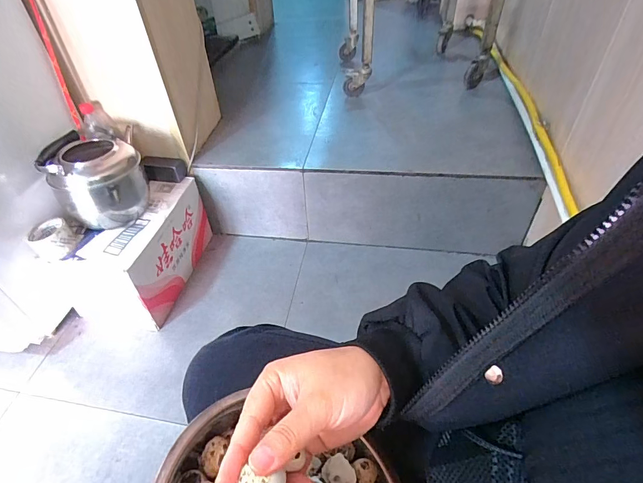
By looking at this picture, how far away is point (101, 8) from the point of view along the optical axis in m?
0.850

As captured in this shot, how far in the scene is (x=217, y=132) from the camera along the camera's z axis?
1.376 m

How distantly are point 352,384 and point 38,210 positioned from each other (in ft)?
3.208

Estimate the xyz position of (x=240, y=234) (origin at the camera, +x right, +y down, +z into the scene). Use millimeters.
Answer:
(-290, -24, 1314)

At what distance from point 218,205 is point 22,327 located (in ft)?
2.118

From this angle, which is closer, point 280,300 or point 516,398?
point 516,398

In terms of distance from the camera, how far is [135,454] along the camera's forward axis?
2.502 feet

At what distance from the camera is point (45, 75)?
0.885 meters

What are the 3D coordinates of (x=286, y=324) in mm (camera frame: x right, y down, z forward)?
(-98, 224, 1005)

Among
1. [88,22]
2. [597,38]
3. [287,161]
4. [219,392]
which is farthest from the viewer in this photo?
[287,161]

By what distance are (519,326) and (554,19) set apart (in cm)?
104.4

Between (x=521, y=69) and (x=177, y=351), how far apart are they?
1240 millimetres

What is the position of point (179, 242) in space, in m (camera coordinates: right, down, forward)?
(-0.418, 0.003, 1.067)

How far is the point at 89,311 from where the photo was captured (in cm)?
103.3

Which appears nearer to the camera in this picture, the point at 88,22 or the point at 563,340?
the point at 563,340

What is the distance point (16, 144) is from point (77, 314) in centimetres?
48.7

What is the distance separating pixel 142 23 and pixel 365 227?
79.5 centimetres

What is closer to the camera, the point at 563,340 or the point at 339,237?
the point at 563,340

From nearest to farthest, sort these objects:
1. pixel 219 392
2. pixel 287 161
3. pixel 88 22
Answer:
pixel 219 392 < pixel 88 22 < pixel 287 161

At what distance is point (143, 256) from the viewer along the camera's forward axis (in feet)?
2.958

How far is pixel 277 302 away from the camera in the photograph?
1.076 meters

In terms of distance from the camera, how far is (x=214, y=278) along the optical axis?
115.2 cm

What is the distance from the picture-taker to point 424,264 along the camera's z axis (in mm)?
1164
